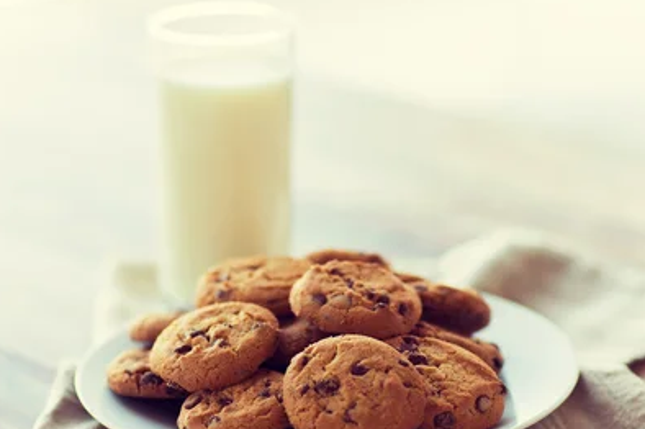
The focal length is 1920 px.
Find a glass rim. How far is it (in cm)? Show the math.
Position in the image: (218, 9)
Edges: (146, 25), (293, 22)
Size in the image = √((293 − 146)² + (25 − 22)²) = 147 px
Actual size ≈ 7.2 cm
Depth = focal length × actual size / size in the image = 1920 × 7.2 / 147 = 94.0 cm
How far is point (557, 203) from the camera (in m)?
1.095
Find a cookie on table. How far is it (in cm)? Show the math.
Position in the image: (352, 397)
Edges: (285, 390), (424, 403)
Size in the image = √((424 − 285)² + (403 − 390)²) = 140 px
Actual size ≈ 5.3 cm
Depth = focal length × actual size / size in the image = 1920 × 5.3 / 140 = 72.7 cm
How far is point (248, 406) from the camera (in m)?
0.744
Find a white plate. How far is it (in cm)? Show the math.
Position in the image: (524, 398)
Edges: (102, 423), (573, 379)
Size in the image = √((573 − 102)² + (423 − 379)²) = 473 px
Actual size ≈ 19.6 cm
Depth = focal length × actual size / size in the image = 1920 × 19.6 / 473 = 79.6 cm
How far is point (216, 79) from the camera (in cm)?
93.8
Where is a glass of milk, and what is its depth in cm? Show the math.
Position in the image: (220, 136)
Edges: (190, 303), (230, 2)
Size in the image = √((230 − 190)² + (303 − 2)²) = 304 px
Actual size ≈ 15.0 cm
Depth = focal length × actual size / size in the image = 1920 × 15.0 / 304 = 94.7 cm
